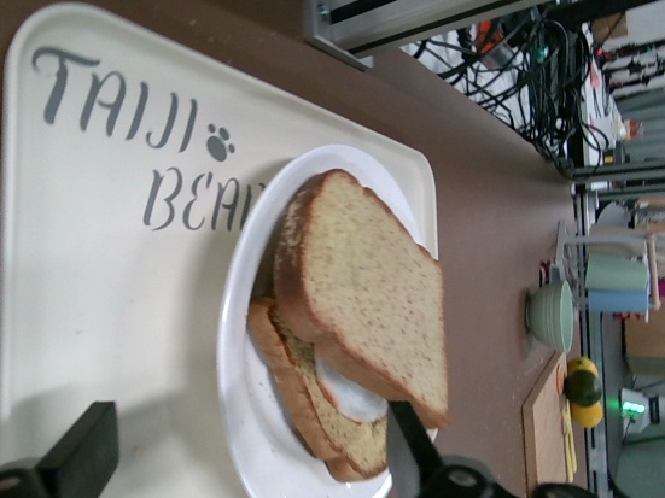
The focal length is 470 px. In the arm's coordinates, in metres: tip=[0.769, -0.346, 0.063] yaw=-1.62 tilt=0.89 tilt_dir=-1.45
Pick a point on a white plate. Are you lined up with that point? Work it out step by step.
White plate: pixel (287, 482)
Spot straight below the gripper: (144, 382)
Error right in the image ≈ 0.083 m
Error up in the image ≈ -0.072 m
Image right, in the arm's axes = (cos(yaw), sin(yaw)) = (cos(-1.62), sin(-1.62)) = (-0.049, -0.999)
Image up, in the arm's axes = (-sin(yaw), cos(yaw)) = (0.999, -0.049)
Move = error right × image right + error up × image up = 0.083 × (-0.049, -0.999) + (-0.072) × (0.999, -0.049) = (-0.076, -0.079) m
New position = tip + move = (0.769, -0.346) + (-0.076, -0.079) = (0.693, -0.425) m
Distance to move = √((-0.076)² + (-0.079)²) = 0.110 m
Lined up (within 0.02 m)? 0.110 ≥ 0.02, so no
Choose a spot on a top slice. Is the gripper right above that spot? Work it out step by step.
Top slice: pixel (357, 287)
Spot straight below the gripper: (144, 382)
Error right in the image ≈ 0.089 m
Error up in the image ≈ 0.037 m
Image right, in the arm's axes = (cos(yaw), sin(yaw)) = (cos(-1.62), sin(-1.62)) = (-0.049, -0.999)
Image up, in the arm's axes = (-sin(yaw), cos(yaw)) = (0.999, -0.049)
Move = error right × image right + error up × image up = 0.089 × (-0.049, -0.999) + 0.037 × (0.999, -0.049) = (0.033, -0.091) m
New position = tip + move = (0.769, -0.346) + (0.033, -0.091) = (0.802, -0.437) m
Distance to move = √(0.033² + (-0.091)²) = 0.097 m
Lined up (within 0.02 m)? 0.097 ≥ 0.02, so no
